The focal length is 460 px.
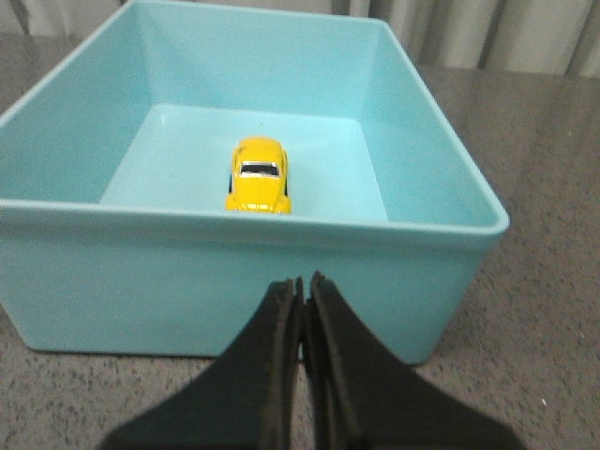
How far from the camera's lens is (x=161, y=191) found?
1.179 feet

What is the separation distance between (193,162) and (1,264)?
0.693ft

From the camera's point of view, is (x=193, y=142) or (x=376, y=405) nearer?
(x=376, y=405)

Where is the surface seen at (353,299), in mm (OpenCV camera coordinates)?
(25, 45, 218)

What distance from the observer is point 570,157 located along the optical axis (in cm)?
47.6

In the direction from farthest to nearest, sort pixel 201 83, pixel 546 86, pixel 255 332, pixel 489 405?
1. pixel 546 86
2. pixel 201 83
3. pixel 489 405
4. pixel 255 332

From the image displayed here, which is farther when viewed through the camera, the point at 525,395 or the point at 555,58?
the point at 555,58

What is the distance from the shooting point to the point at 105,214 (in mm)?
181

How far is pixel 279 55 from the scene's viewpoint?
1.479 ft

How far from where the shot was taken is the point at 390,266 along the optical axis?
0.666 ft

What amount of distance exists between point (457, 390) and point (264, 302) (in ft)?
0.598

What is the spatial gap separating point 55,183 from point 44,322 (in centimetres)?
8.9

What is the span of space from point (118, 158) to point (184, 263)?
0.700 ft

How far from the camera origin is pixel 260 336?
8.9cm

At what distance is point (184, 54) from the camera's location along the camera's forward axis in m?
0.449

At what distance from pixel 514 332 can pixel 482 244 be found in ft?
0.386

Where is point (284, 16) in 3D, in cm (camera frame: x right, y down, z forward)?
(-1.5, -17.5, 43.1)

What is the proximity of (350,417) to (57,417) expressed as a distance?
207 mm

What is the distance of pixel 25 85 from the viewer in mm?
496

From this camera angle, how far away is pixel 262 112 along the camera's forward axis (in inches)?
19.08

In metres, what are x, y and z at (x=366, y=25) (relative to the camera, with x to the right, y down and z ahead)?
(0.062, -0.168, 0.436)

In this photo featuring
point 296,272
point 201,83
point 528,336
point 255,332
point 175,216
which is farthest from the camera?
point 201,83
